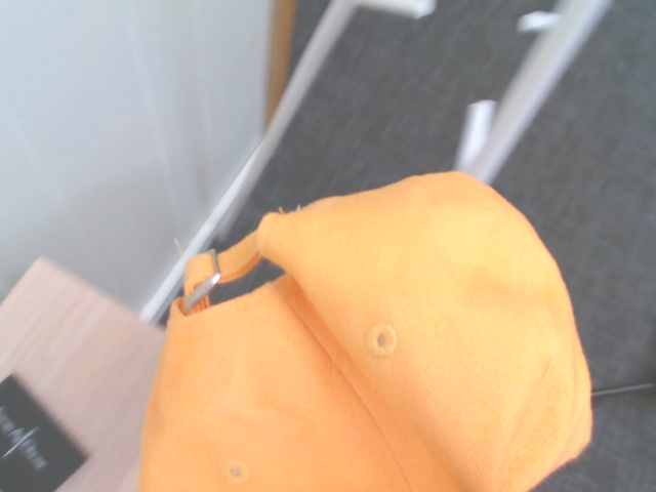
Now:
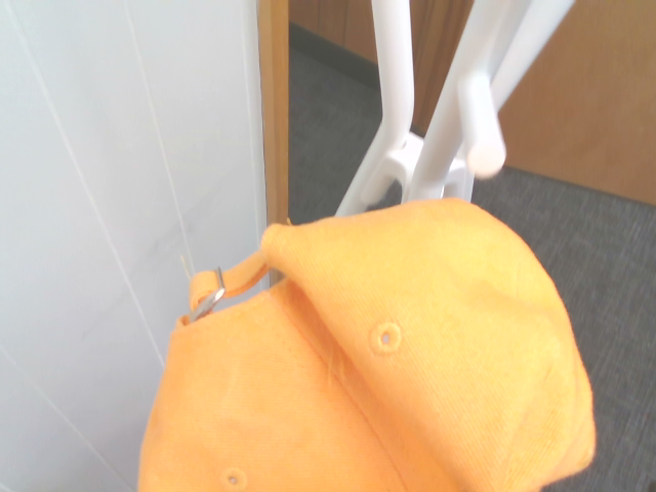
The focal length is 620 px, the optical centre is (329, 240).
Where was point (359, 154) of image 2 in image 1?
out of view
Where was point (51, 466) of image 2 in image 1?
[12, 224]
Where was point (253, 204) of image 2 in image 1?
out of view
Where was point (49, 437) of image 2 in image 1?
[3, 175]
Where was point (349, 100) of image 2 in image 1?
out of view
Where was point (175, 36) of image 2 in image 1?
out of view
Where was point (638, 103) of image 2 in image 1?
out of view
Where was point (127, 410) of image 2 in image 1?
[104, 164]
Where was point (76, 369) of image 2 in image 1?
[27, 68]
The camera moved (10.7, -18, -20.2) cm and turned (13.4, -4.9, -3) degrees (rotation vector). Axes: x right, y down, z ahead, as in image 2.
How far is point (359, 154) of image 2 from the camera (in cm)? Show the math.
In image 1: out of view, so can't triangulate
Estimated depth ≈ 185.0 cm
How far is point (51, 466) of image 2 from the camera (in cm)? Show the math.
In image 1: (12, 224)
Lens distortion: small
With the camera's turn undone = (12, 224) rotated by (-13.4, 4.9, 3) degrees = (69, 354)
Shift in y = 354 − 466 = -112 px
Pixels from centre = 354 − 240 = 114 px
Depth = (focal length × move down − pixels from centre × move ahead) ÷ shift = (620 × (-18) − 114 × (-20.2)) ÷ (-112) = (-11160 − (-2302.8)) ÷ (-112) = -8857.2 ÷ (-112) = 79.1 cm
